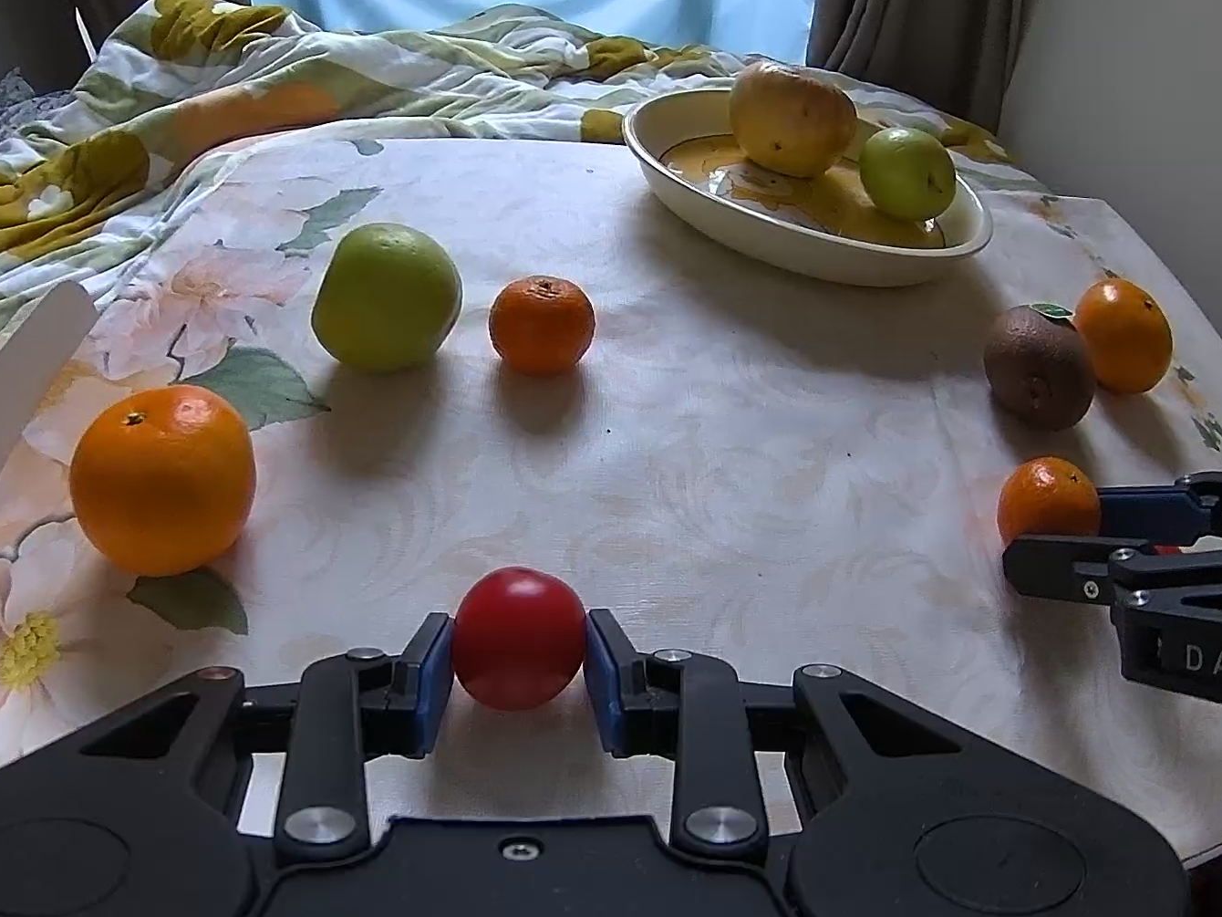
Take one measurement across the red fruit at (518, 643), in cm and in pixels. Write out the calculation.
True size ≈ 3.1 cm
Edge pixels: (518, 567), (518, 710)
Size in pixels = 710 − 567 = 143 px
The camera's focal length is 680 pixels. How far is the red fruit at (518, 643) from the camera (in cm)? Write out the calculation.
Distance = focal length × true size ÷ size in pixels = 680 × 3.1 ÷ 143 = 14.7 cm
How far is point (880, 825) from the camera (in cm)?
5.6
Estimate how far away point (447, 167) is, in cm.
34.2
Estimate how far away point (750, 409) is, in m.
0.220
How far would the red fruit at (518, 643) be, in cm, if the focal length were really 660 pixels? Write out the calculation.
Distance = focal length × true size ÷ size in pixels = 660 × 3.1 ÷ 143 = 14.3 cm
